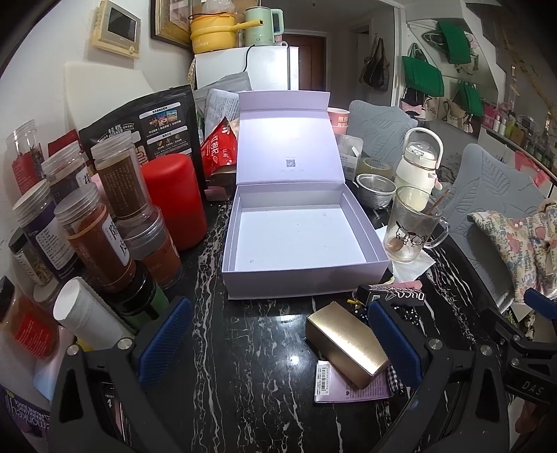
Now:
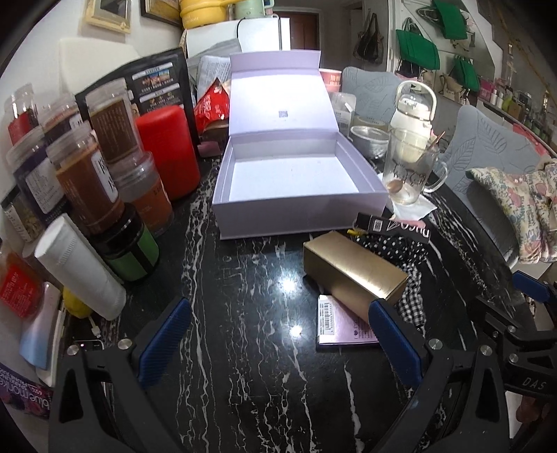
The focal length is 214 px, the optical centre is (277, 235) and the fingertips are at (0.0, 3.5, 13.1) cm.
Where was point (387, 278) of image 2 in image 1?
[378, 353]
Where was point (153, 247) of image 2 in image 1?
[164, 303]
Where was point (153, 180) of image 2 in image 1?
[163, 239]
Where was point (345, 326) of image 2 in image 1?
[338, 388]
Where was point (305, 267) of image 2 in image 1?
[306, 332]
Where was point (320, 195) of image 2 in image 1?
[324, 267]
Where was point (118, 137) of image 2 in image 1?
[126, 196]
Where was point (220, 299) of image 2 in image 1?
[229, 359]
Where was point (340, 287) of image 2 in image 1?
[337, 355]
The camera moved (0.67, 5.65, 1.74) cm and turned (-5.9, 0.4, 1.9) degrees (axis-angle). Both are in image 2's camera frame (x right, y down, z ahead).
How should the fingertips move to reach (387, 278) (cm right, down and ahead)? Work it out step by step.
Match in image 1: (378, 353)
Lens distortion: too large to triangulate
Estimated depth ≈ 16.1 cm
Right of the camera ≈ 9.3 cm
Down from the camera ≈ 3.6 cm
From the fingertips = (right, down, depth) − fingertips = (9.3, 3.6, 16.1) − (0.0, 3.5, 13.1) = (9.3, 0.1, 3.0) cm
Between the fingers? no
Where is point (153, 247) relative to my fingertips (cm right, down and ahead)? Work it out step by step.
Match in image 1: (164, 303)
Lens distortion: too large to triangulate
Estimated depth ≈ 24.0 cm
Right of the camera ≈ -15.8 cm
Down from the camera ≈ 1.5 cm
From the fingertips = (right, down, depth) − fingertips = (-15.8, 1.5, 24.0) − (0.0, 3.5, 13.1) = (-15.8, -2.0, 10.9) cm
Between the fingers? no
